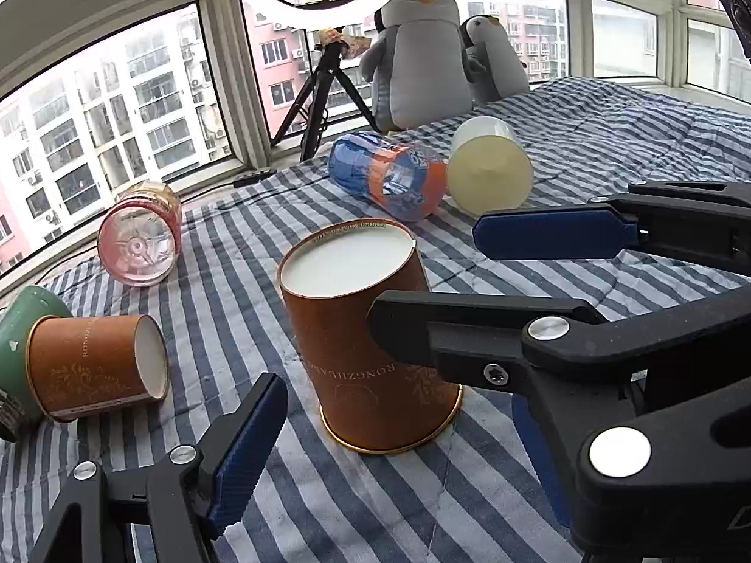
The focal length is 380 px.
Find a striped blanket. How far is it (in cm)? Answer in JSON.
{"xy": [436, 547], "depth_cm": 11.6}
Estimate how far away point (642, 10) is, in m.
0.915
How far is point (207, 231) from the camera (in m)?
0.370
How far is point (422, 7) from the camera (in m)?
0.489
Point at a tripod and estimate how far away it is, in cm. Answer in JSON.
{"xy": [322, 78], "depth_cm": 47.0}
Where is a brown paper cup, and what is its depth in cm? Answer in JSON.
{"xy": [379, 404], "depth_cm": 14.0}
